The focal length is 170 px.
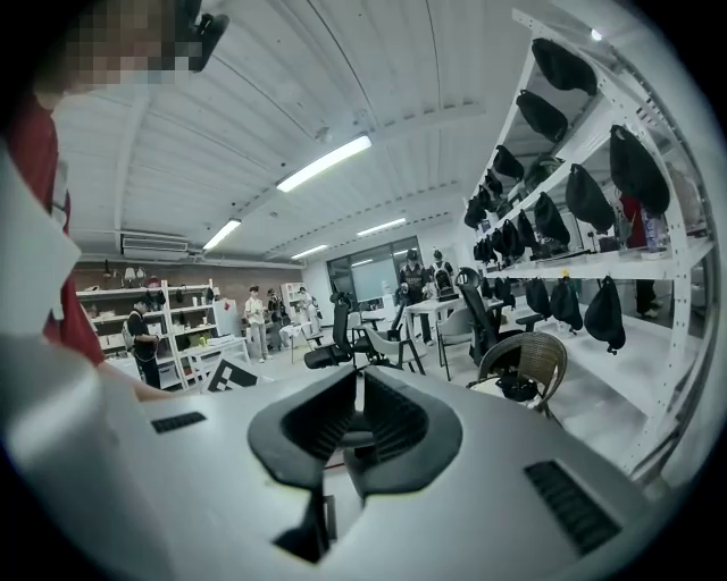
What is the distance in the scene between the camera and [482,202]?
4.140 feet

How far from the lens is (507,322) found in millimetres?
2418

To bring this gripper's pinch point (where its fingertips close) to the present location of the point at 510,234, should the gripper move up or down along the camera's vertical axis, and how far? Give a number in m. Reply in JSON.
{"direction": "up", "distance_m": 0.391}

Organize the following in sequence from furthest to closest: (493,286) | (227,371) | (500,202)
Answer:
(493,286) → (500,202) → (227,371)

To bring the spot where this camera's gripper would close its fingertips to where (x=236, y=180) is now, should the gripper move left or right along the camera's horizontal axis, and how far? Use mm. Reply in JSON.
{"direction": "left", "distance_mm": 1717}

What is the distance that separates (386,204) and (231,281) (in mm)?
4269

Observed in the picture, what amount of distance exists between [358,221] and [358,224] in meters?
0.56

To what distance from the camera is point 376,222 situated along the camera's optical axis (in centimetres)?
416.1

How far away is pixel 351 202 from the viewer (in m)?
3.27

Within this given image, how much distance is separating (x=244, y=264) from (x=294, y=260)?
1.37 metres

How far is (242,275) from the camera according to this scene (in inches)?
161.45

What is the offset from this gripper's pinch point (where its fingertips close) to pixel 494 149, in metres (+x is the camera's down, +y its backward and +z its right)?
(-0.953, -0.689, 0.895)

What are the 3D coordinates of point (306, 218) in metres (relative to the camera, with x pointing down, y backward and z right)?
(-1.412, -3.503, -1.222)

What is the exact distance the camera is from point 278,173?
197.1 cm

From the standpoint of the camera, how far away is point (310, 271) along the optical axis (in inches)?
183.92

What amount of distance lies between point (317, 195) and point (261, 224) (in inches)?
55.06

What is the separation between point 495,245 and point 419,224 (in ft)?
11.46

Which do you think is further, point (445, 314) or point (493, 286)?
point (445, 314)

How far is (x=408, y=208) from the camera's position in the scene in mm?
3705

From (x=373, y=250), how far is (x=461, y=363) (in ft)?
11.26

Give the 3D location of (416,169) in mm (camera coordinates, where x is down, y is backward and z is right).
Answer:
(-1917, -2511, 910)

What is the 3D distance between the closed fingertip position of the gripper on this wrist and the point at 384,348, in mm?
1511

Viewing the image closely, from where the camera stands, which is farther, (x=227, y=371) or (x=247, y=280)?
(x=247, y=280)

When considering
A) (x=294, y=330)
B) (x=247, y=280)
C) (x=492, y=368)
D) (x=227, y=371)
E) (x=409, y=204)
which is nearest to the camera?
(x=227, y=371)

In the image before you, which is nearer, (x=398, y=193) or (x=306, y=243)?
(x=398, y=193)

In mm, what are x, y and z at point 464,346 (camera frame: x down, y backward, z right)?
(971, -2300, 1550)

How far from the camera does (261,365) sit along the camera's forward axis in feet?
10.20
